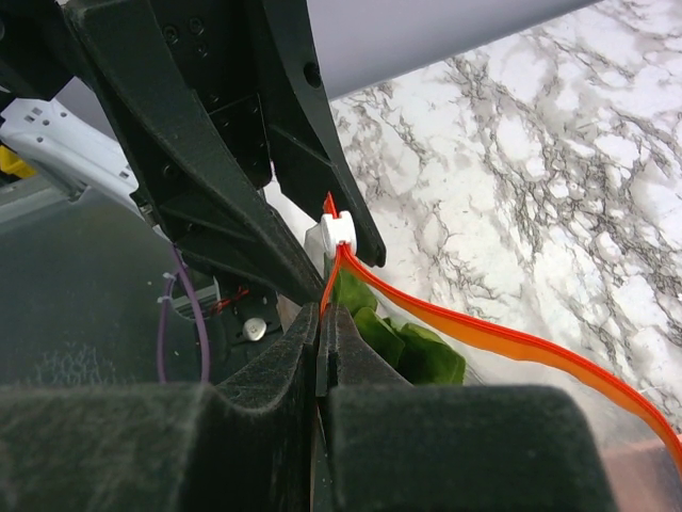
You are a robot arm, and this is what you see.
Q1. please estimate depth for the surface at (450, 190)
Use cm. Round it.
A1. That's 55 cm.

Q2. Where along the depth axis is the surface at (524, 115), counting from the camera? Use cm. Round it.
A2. 58 cm from the camera.

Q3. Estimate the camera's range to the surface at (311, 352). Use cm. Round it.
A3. 10 cm or so.

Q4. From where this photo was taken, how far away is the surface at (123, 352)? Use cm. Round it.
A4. The surface at (123, 352) sits about 53 cm away.

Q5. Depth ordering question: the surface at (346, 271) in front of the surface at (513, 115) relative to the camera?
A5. Yes

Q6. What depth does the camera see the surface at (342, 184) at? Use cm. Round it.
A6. I'd say 17 cm.

